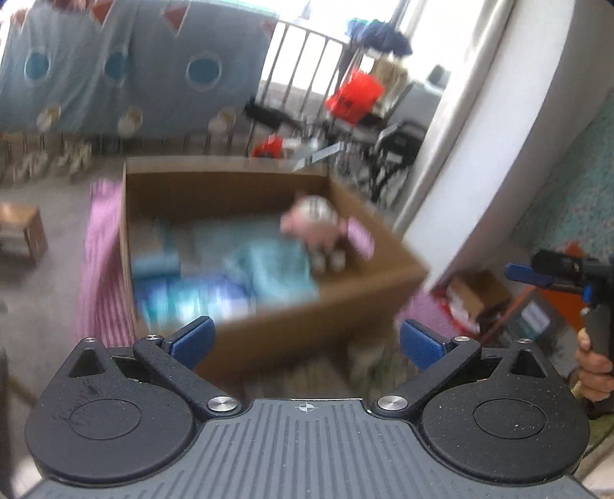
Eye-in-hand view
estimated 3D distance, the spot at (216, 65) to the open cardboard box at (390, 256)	1559 mm
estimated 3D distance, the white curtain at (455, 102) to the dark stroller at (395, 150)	416 mm
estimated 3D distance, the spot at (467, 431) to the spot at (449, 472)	12 mm
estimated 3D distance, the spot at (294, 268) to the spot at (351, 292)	135 mm
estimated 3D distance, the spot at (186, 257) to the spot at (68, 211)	1116 mm
